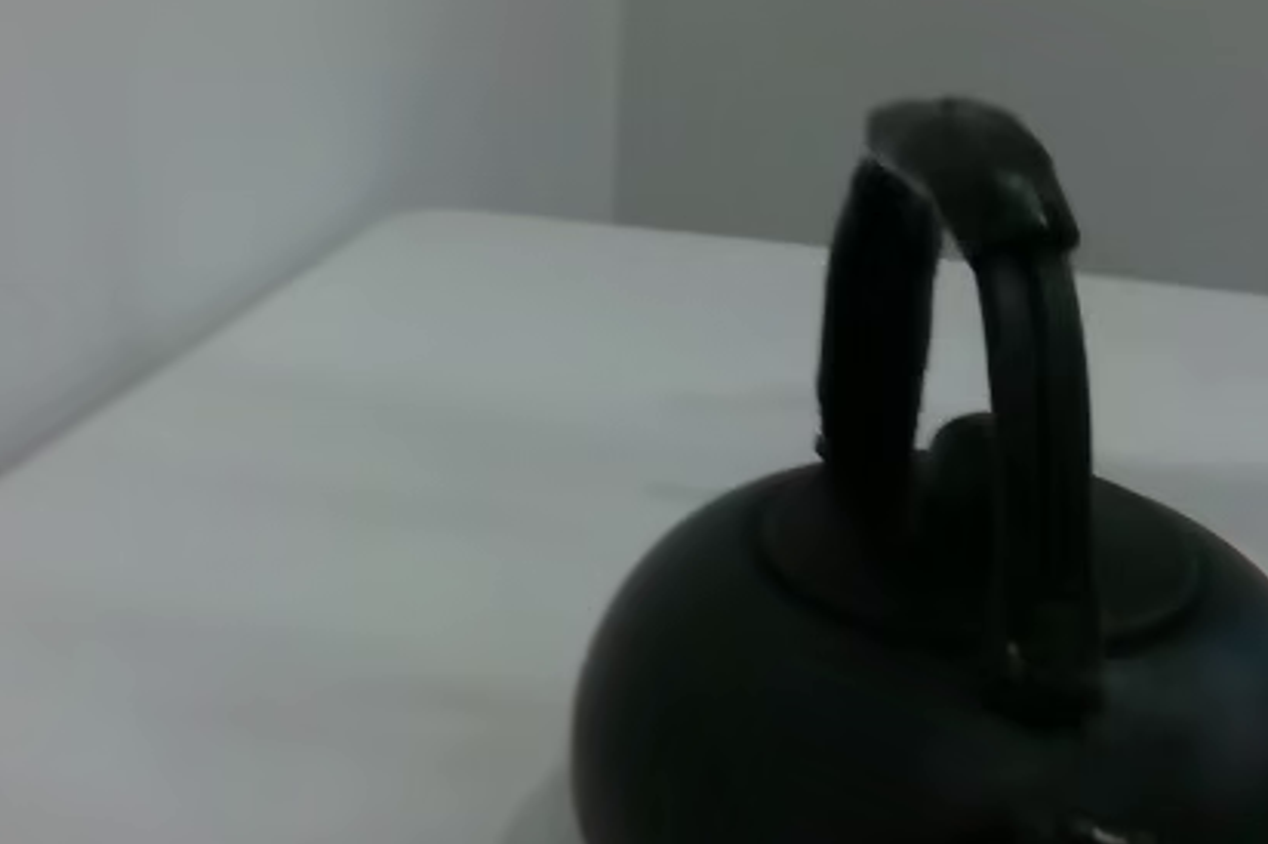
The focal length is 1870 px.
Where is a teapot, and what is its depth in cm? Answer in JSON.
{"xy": [946, 765], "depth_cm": 28.1}
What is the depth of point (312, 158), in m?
0.71
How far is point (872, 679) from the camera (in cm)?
29.1
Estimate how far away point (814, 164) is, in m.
0.93
